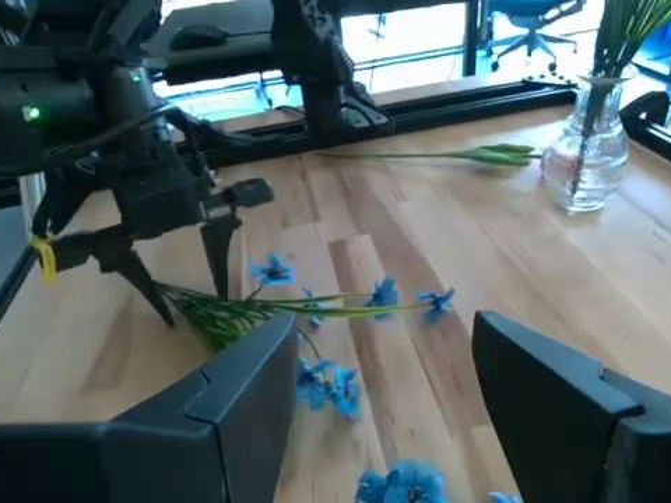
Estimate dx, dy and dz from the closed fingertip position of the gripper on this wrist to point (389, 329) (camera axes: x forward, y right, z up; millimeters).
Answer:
(255, 30, -43)

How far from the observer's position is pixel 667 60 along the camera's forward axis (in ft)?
10.026

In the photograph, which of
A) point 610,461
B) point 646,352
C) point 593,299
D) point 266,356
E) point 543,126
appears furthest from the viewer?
point 543,126

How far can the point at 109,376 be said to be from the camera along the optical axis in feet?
1.179

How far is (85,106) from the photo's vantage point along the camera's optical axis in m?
0.302

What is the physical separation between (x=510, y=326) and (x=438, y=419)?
8.92 inches

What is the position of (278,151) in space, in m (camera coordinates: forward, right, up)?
(0.635, -0.078, 0.139)

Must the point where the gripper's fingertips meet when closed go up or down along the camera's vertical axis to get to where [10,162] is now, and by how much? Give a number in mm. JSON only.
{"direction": "up", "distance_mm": 72}

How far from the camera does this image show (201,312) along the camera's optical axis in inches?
15.11

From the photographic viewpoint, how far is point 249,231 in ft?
1.635

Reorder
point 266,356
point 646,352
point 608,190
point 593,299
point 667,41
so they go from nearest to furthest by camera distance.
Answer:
point 266,356, point 646,352, point 593,299, point 608,190, point 667,41

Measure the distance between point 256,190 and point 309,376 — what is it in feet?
0.530

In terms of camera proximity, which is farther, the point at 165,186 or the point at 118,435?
the point at 165,186

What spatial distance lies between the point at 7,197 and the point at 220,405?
69.3 centimetres

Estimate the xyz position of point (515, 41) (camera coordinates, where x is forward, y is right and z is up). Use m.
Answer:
(3.441, 1.383, 1.620)

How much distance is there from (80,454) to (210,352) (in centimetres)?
34.7

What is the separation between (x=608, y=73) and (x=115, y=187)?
1.345ft

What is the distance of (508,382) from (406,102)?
2.167ft

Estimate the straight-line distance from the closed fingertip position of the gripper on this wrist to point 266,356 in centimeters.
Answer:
4.0

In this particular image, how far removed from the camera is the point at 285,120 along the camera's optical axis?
2.286 feet

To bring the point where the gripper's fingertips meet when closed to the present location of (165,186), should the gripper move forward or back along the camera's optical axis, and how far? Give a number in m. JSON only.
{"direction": "forward", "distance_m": 0.211}

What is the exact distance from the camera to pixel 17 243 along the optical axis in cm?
53.7

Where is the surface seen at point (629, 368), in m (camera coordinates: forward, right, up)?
(0.309, 0.206, -0.082)

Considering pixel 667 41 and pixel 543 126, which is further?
pixel 667 41

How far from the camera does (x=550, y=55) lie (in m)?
3.318

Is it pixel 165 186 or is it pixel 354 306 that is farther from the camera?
pixel 354 306

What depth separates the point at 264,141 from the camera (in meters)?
0.629
